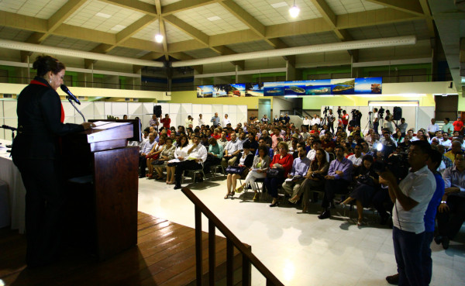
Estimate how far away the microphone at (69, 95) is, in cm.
209.7
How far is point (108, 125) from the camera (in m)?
2.158
